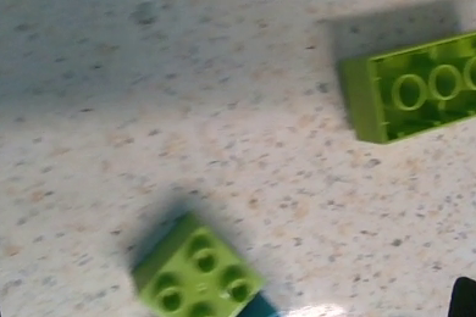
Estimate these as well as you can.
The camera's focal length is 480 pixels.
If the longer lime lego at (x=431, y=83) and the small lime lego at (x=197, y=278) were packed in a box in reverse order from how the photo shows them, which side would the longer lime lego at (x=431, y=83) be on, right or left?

left

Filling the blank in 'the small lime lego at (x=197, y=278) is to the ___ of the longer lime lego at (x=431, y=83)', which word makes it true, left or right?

left

